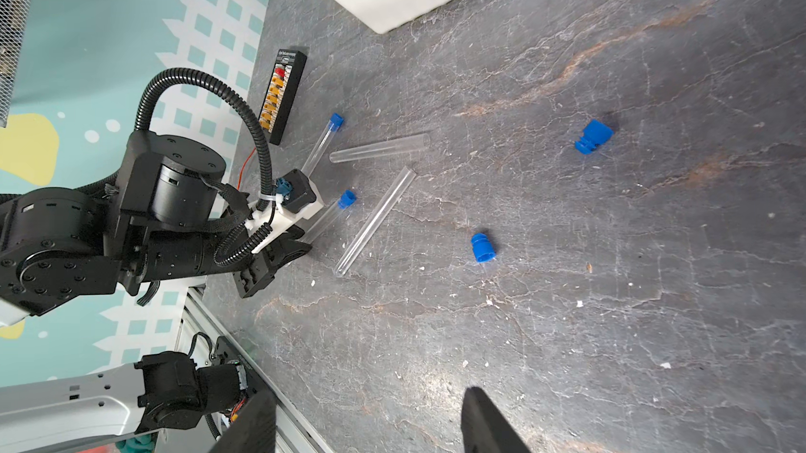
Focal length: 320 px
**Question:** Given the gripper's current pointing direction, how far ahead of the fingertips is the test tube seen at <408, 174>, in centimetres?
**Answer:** 27.8 centimetres.

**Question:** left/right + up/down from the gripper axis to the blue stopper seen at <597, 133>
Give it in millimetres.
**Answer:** 163 millimetres to the right / 45 millimetres up.

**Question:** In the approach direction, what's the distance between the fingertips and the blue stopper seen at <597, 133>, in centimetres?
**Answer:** 17.2 centimetres.

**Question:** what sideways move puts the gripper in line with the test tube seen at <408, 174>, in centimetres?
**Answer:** 4.5 centimetres to the right.

